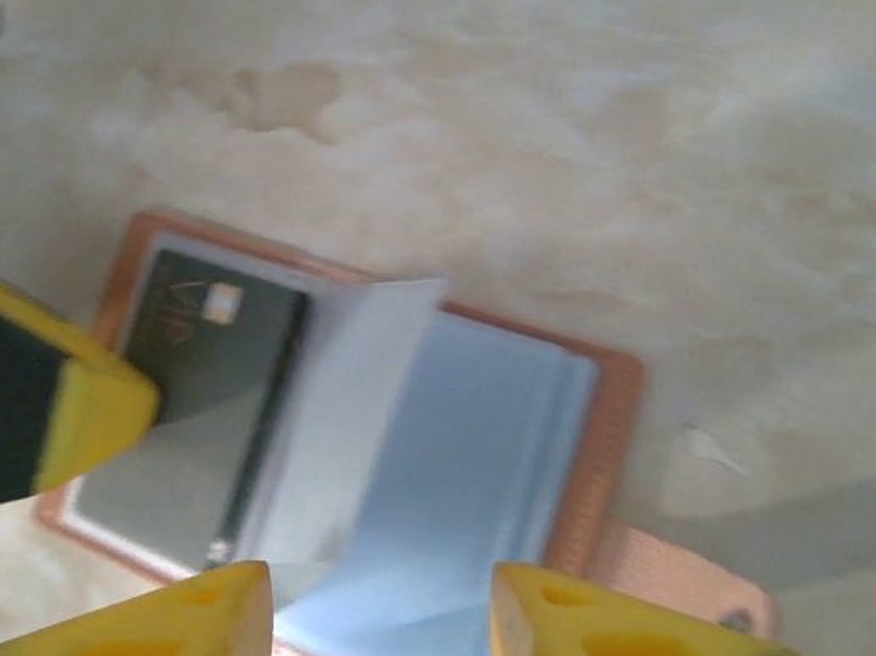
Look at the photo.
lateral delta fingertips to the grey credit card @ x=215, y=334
Just about 1.9 inches left.
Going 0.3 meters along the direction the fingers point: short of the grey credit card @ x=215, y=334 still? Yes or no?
No.
